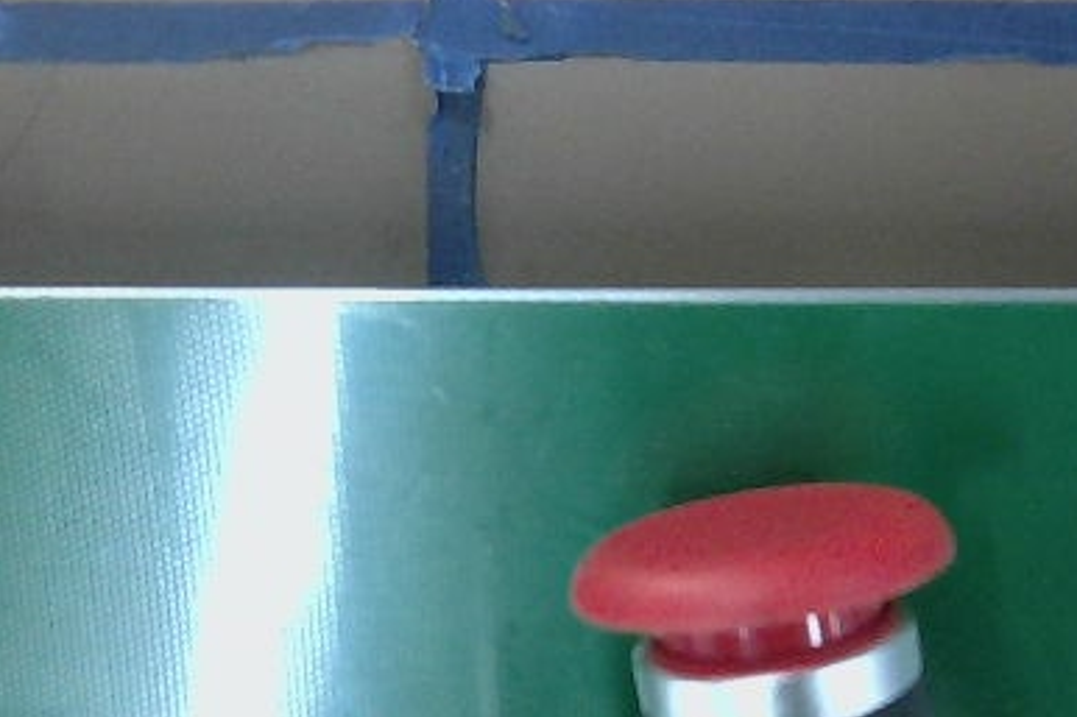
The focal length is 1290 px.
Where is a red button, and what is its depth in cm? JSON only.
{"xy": [763, 578], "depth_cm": 13.0}
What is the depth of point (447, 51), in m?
0.213
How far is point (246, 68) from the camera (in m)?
0.214
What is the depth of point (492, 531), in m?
0.155
